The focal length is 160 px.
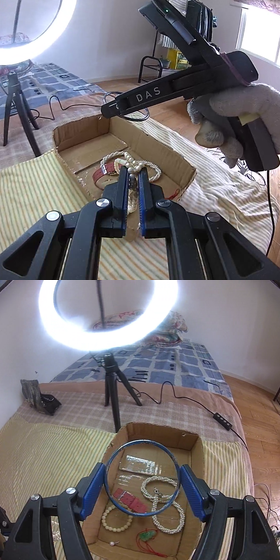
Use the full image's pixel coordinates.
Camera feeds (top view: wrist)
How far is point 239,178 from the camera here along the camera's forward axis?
14.13 inches

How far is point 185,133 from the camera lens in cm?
115.3

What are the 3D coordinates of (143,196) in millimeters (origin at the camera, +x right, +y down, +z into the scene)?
(2, 33, 91)

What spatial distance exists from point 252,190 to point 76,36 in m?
1.822

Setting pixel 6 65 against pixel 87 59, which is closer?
pixel 6 65

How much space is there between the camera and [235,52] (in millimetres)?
96

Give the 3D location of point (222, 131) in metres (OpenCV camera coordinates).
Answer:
(0.090, -0.008, 0.158)

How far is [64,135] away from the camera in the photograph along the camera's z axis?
331 millimetres

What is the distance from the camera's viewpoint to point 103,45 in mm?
1594

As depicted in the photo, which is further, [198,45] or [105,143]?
[105,143]

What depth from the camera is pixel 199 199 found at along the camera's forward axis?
0.296 m

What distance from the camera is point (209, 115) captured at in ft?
0.524

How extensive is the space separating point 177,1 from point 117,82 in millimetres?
1393

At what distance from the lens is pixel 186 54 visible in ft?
0.389

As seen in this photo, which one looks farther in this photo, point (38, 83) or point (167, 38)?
point (167, 38)

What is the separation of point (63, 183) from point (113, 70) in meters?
1.907

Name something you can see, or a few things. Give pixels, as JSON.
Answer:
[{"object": "cream bead strand", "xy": [131, 198]}]

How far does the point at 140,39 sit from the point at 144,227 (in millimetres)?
2277
